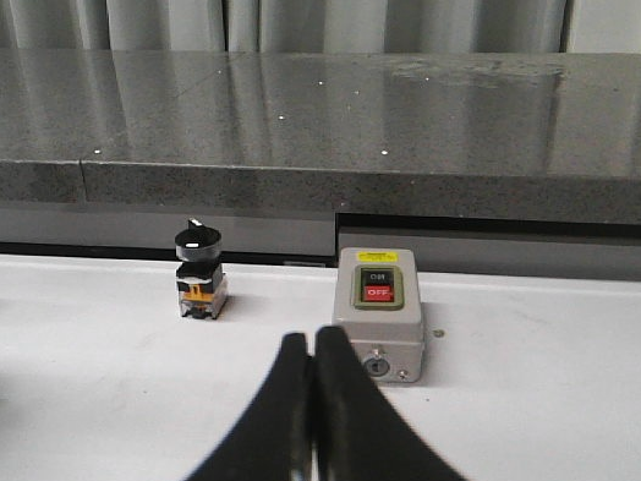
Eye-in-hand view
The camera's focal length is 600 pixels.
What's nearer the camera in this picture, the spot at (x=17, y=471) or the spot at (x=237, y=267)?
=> Closer: the spot at (x=17, y=471)
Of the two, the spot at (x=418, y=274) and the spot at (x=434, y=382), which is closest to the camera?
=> That would be the spot at (x=434, y=382).
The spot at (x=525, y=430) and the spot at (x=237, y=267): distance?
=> Straight line: 28.0 cm.
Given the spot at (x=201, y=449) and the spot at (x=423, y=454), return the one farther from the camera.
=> The spot at (x=201, y=449), it's more distant.
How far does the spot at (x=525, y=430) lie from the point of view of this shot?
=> Looks like 37.1 cm.
